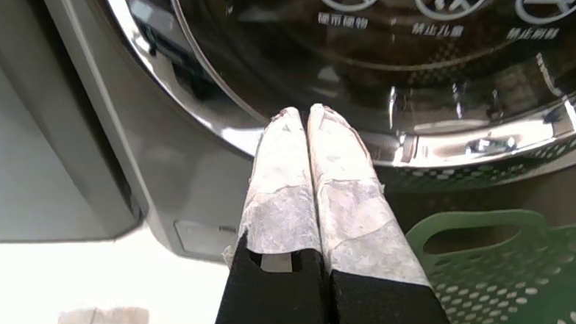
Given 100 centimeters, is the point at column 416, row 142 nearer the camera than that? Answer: Yes.
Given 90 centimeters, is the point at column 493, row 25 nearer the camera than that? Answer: Yes.
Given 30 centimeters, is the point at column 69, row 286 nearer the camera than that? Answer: No.
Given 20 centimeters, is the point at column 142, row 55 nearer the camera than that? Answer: No.
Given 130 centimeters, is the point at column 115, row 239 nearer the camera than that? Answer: Yes.
